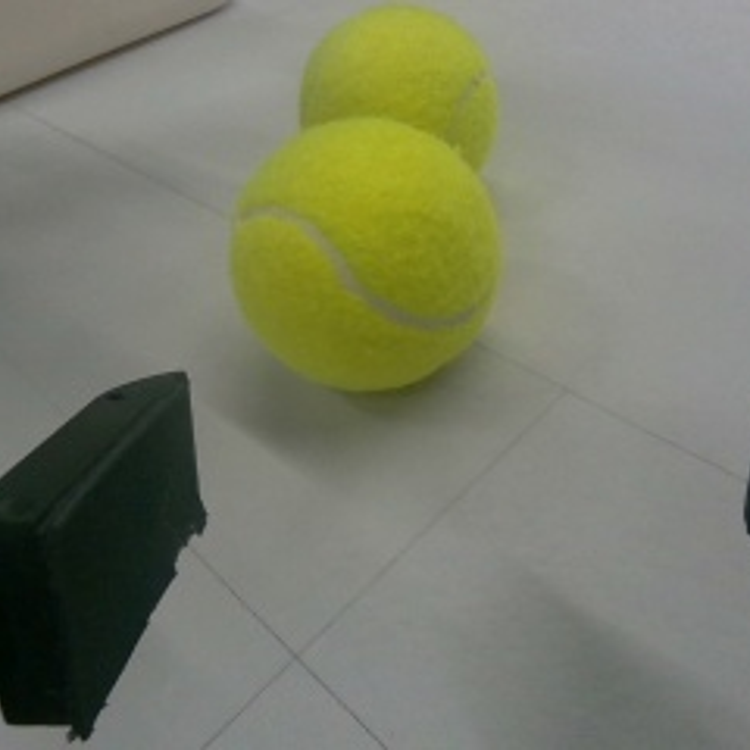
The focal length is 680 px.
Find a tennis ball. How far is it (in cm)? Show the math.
Pixel: (367, 248)
Opposite edges: (365, 120), (365, 389)
Span in pixels = 389 - 120 = 269 px
True span ~ 6.1 cm
Distance from the camera = focal length * true span / span in pixels = 680 * 6.1 / 269 = 15.4 cm
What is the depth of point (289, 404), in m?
0.18
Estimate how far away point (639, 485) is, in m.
0.15
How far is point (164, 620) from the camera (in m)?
0.14
